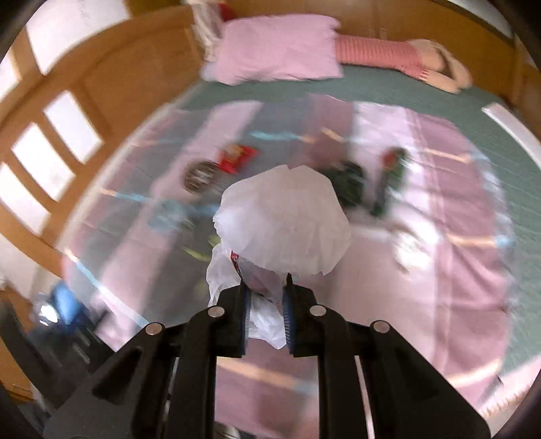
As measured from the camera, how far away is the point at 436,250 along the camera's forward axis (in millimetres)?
217

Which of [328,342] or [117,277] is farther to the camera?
[117,277]

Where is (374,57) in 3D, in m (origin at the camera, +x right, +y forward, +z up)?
(0.444, 0.582, 0.675)

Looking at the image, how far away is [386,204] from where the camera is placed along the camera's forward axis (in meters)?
0.247

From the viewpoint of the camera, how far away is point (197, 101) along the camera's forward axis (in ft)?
2.181

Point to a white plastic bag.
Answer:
(284, 222)

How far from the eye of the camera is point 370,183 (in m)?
0.303

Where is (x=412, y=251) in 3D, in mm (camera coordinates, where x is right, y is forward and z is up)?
(193, 229, -43)

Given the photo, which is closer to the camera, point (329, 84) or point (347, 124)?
point (347, 124)

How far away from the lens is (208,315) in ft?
0.241

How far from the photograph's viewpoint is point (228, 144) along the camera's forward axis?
0.434 meters

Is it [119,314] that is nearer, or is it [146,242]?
[119,314]

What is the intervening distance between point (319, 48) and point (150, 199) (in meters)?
0.771

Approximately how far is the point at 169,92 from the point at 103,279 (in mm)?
749

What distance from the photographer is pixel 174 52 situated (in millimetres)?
605

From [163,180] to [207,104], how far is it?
0.369 metres

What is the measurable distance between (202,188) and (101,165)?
0.436 meters

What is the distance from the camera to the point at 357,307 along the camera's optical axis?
21.0cm
